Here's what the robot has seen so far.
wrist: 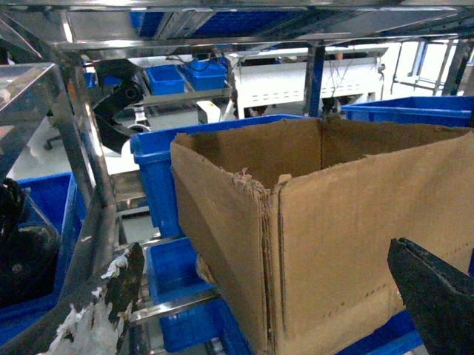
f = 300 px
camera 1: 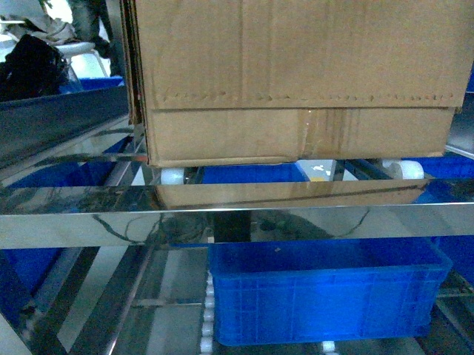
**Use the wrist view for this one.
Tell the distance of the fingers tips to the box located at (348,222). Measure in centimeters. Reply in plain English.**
I estimate 18.3 cm.

